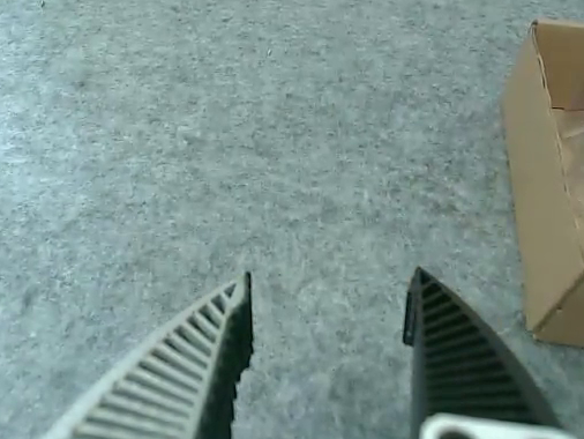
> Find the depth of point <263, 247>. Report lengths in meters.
0.205
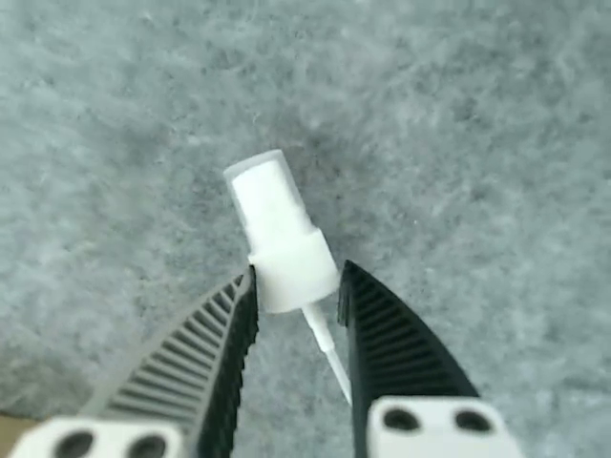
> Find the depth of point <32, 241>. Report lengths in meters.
0.130
